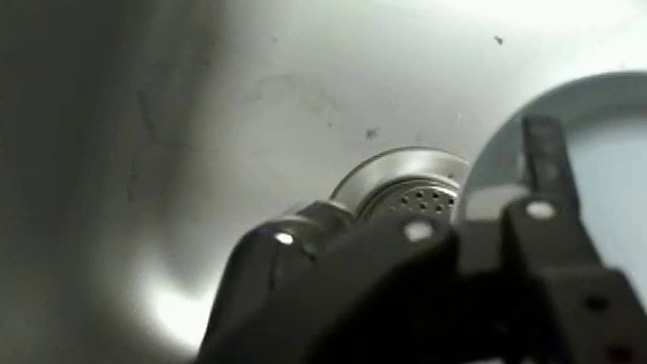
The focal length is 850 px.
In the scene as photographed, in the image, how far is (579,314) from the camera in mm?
94

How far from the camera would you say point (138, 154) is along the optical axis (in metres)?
0.52

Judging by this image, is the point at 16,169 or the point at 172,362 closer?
the point at 16,169

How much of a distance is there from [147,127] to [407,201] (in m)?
0.16

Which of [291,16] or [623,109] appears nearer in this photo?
[623,109]

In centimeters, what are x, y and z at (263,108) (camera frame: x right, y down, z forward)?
(-3.3, -4.3, 49.5)

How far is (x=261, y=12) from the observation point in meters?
0.49

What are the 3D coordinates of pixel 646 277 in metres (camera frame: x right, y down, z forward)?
(0.172, 0.052, 0.442)

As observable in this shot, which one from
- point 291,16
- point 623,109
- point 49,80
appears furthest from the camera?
point 291,16

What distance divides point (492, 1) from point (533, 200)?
1.123 ft

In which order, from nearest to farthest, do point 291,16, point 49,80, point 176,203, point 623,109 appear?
point 623,109
point 49,80
point 291,16
point 176,203

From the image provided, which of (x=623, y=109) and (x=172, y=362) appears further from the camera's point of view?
(x=172, y=362)

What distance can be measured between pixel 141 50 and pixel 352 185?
0.469ft

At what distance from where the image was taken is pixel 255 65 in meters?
0.49

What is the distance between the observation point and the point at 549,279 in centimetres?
10.2

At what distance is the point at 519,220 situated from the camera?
0.404ft

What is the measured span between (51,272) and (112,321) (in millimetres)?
49

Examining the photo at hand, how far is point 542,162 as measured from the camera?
0.14 meters

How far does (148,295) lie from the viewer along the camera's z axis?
1.742ft

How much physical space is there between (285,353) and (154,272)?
0.44 meters

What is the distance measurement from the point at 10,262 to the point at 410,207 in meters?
0.21

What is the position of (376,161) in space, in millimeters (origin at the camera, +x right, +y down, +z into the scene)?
(30, -12, 479)

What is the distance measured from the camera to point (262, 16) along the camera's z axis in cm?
48.8
